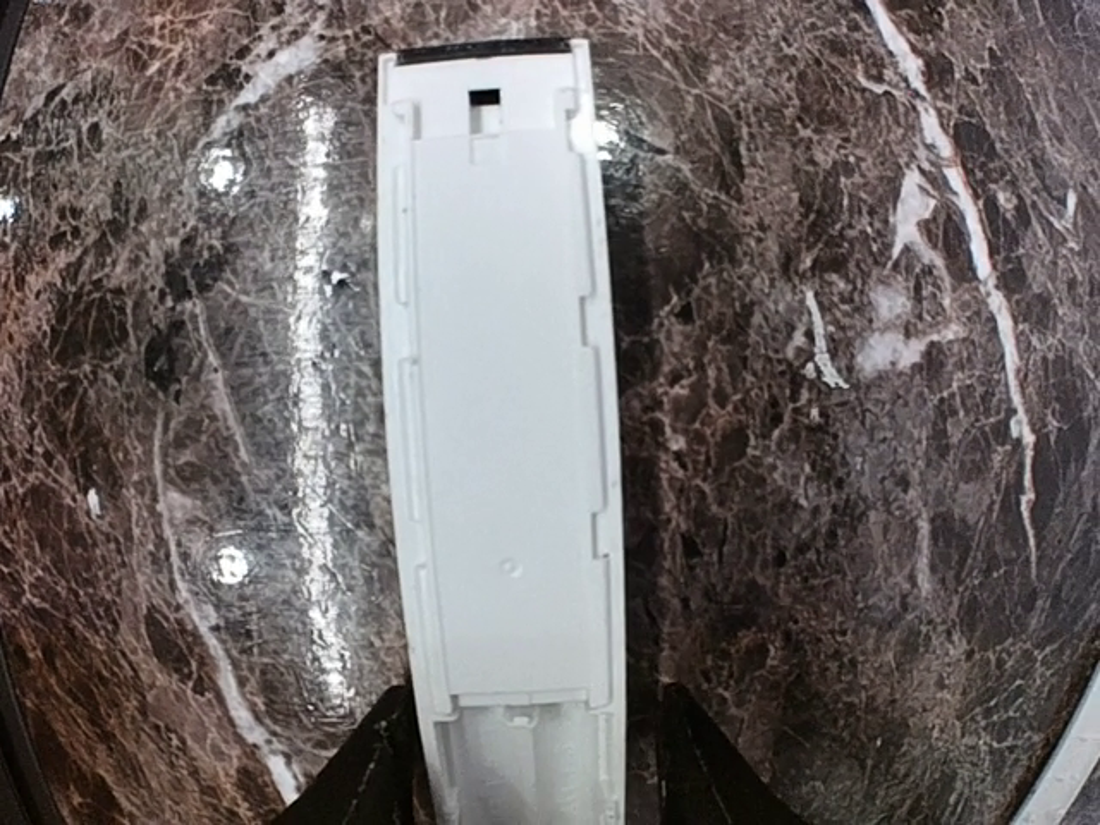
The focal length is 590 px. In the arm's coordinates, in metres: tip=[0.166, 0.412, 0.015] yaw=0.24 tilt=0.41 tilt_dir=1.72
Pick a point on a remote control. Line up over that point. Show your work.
Remote control: at (502, 396)
Going straight down, the gripper lands at: (536, 712)
Gap right in the picture ≈ -0.004 m
Gap up in the picture ≈ 0.055 m
Picture right, in the arm's axes = (cos(yaw), sin(yaw)) = (cos(0.24), sin(0.24)) = (0.971, 0.238)
Picture up, in the arm's axes = (-sin(yaw), cos(yaw)) = (-0.238, 0.971)
Move = gap right * picture right + gap up * picture up = -0.004 * (0.971, 0.238) + 0.055 * (-0.238, 0.971) = (-0.017, 0.052) m
Goal = tip + move = (0.166, 0.412) + (-0.017, 0.052) = (0.149, 0.464) m
Distance to move = sqrt((-0.017)^2 + 0.052^2) = 0.055 m
Lined up to begin with (within 0.02 m)? 0.055 >= 0.02, so no
